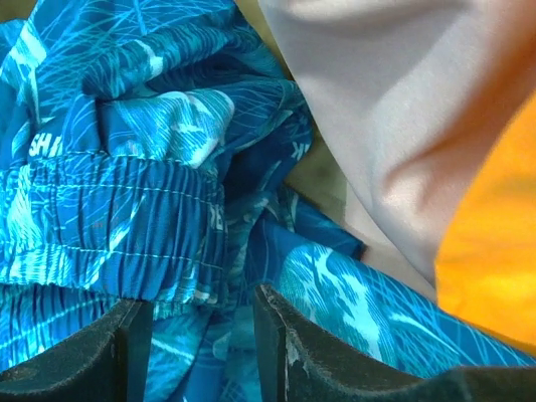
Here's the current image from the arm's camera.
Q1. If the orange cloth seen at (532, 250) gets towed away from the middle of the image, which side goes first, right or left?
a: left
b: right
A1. b

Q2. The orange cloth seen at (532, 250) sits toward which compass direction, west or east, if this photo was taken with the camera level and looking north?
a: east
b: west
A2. a

